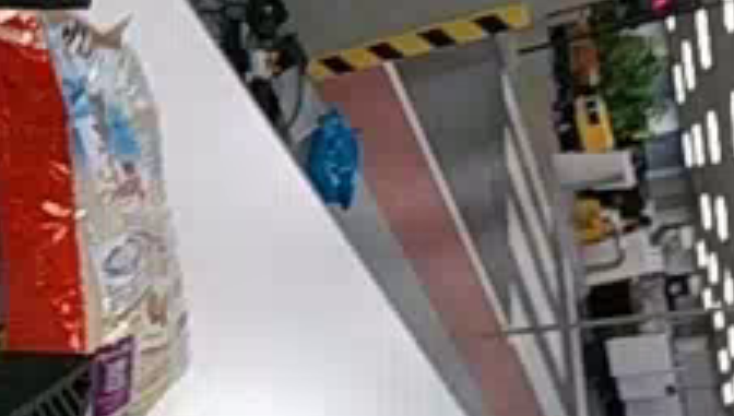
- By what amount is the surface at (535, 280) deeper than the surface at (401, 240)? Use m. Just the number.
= 2.87
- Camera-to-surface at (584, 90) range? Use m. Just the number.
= 9.97
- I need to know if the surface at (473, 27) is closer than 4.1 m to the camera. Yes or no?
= Yes
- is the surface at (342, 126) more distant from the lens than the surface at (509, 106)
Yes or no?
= No
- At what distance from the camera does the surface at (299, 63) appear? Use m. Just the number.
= 2.32
